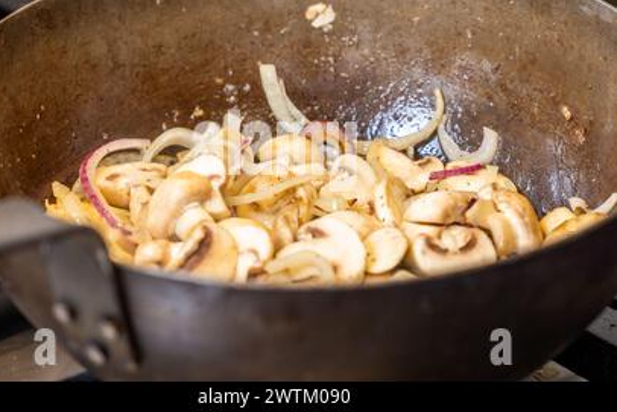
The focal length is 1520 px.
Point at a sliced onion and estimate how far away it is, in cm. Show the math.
Pixel: (90, 178)
Endpoints: (99, 215), (114, 140)
Size in pixels = sqrt((114 - 99)^2 + (215 - 140)^2) = 76 px
True size ≈ 3.7 cm
Distance from the camera = focal length * true size / size in pixels = 1520 * 3.7 / 76 = 74.0 cm
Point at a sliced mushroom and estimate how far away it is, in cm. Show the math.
Pixel: (450, 251)
Endpoints: (406, 259), (493, 244)
Size in pixels = sqrt((493 - 406)^2 + (259 - 244)^2) = 88 px
True size ≈ 3.9 cm
Distance from the camera = focal length * true size / size in pixels = 1520 * 3.9 / 88 = 67.4 cm
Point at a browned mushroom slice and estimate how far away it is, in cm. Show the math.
Pixel: (332, 247)
Endpoints: (300, 228), (363, 263)
Size in pixels = sqrt((363 - 300)^2 + (263 - 228)^2) = 72 px
True size ≈ 3.3 cm
Distance from the camera = focal length * true size / size in pixels = 1520 * 3.3 / 72 = 69.7 cm
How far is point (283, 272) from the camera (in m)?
0.665
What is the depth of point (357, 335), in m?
0.565
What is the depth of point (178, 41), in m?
0.805
